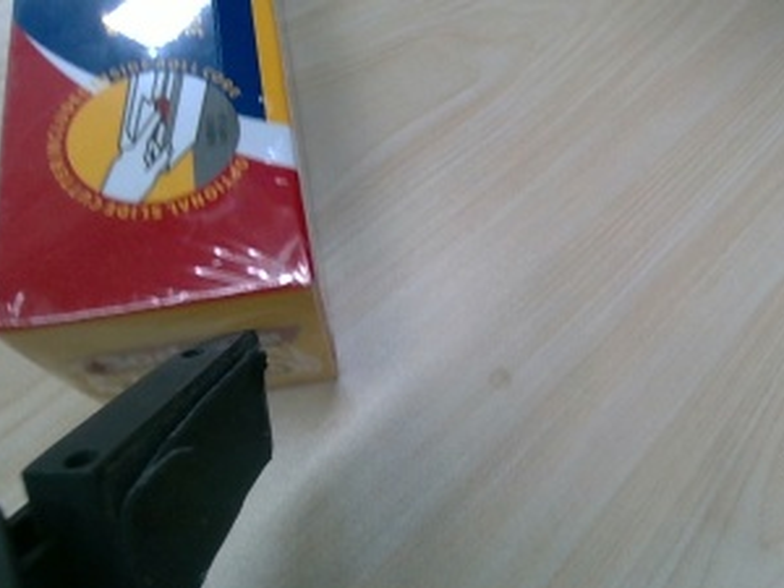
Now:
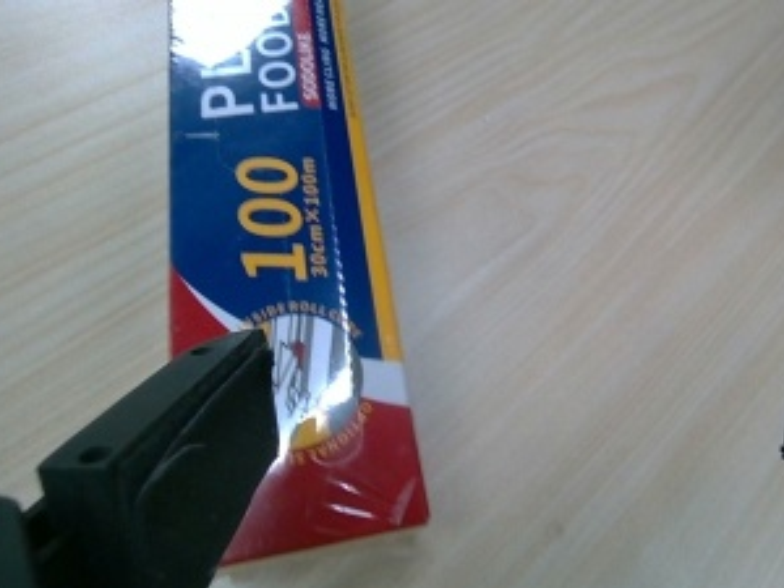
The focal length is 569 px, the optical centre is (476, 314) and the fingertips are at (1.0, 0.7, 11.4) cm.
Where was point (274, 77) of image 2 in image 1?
out of view
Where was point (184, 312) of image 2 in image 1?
[26, 67]
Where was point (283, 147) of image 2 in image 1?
out of view
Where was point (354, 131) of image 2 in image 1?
out of view
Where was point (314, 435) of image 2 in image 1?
[177, 187]
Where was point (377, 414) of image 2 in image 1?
[255, 172]
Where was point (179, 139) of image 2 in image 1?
out of view
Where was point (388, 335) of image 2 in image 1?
[274, 98]
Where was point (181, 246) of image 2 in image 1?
[27, 2]
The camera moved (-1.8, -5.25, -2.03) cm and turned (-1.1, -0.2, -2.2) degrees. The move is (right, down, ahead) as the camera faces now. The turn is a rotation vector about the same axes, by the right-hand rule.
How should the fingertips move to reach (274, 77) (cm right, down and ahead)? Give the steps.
In image 1: out of view, so can't triangulate
Depth ~ 15.5 cm
Right of the camera = (x - centre x) * depth / focal length = (274 - 476) * 15.5 / 569 = -5.5 cm
Down from the camera = (y - centre y) * depth / focal length = (77 - 314) * 15.5 / 569 = -6.5 cm
From the fingertips = (right, down, depth) - fingertips = (-5.5, -6.5, 15.5) - (1.0, 0.7, 11.4) = (-6.5, -7.2, 4.1) cm
Is that point where the fingertips would close? no
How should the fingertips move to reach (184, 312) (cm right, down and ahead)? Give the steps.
In image 1: (26, 67)
Lens distortion: small
Without the rotation = (26, 67) rotated by (1.1, 0.2, 2.2) degrees = (35, 37)
Shift in y = 37 - 312 = -275 px
Pixels from centre = 37 - 314 = -277 px
Depth = (focal length * move down - pixels from centre * move ahead) / shift = (569 * (-5.25) - (-277) * (-2.03)) / (-275) = (-2987.25 - 562.31) / (-275) = -3549.56 / (-275) = 12.9 cm
Right of the camera = (x - centre x) * depth / focal length = (184 - 476) * 12.9 / 569 = -6.6 cm
Down from the camera = (y - centre y) * depth / focal length = (312 - 314) * 12.9 / 569 = 0.0 cm
From the fingertips = (right, down, depth) - fingertips = (-6.6, 0.0, 12.9) - (1.0, 0.7, 11.4) = (-7.6, -0.7, 1.5) cm
Is that point where the fingertips would close? no
